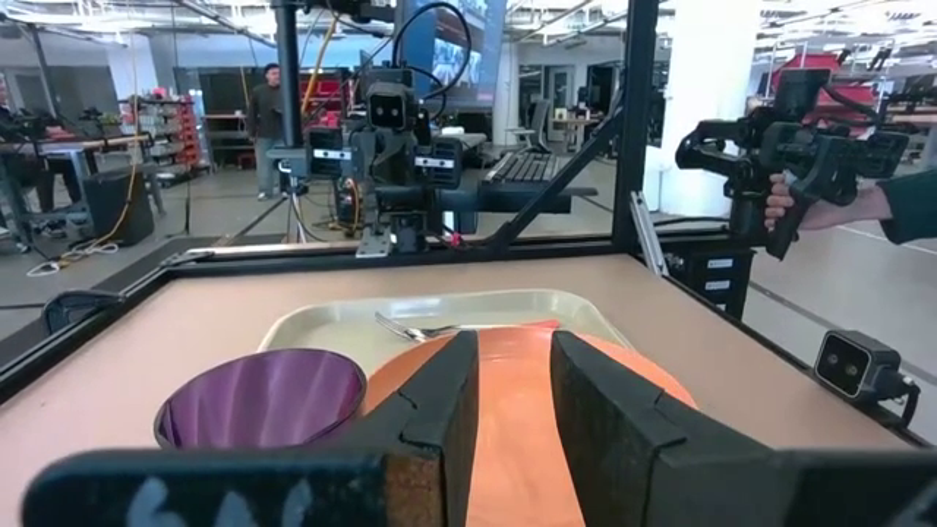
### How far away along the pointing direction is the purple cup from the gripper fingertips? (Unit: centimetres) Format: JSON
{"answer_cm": 11.0}

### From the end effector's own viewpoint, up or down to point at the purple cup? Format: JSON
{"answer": "down"}

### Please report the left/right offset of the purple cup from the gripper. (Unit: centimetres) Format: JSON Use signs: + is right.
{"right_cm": -11.1}

